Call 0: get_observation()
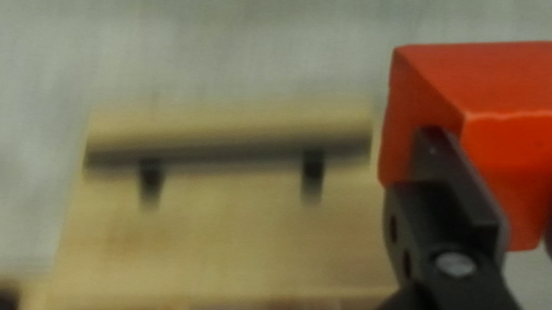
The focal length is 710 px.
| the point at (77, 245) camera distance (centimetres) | 31.4 |
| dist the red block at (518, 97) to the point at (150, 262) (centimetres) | 19.8 |
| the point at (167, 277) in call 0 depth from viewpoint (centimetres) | 30.1 |
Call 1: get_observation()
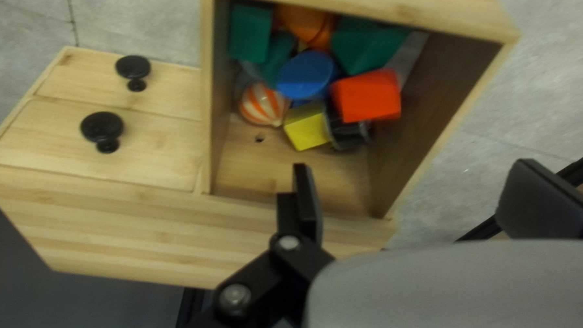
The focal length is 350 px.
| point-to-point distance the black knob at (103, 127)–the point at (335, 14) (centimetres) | 18.7 |
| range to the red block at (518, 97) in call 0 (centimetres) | 14.9 |
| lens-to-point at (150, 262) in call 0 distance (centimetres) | 30.7 |
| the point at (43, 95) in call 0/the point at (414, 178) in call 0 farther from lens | point at (43, 95) in call 0 |
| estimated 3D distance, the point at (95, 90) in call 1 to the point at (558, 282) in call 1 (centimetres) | 34.1 |
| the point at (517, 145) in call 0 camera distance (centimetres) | 14.7 |
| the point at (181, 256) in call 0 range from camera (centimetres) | 30.9 |
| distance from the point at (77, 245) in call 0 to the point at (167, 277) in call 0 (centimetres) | 4.6 |
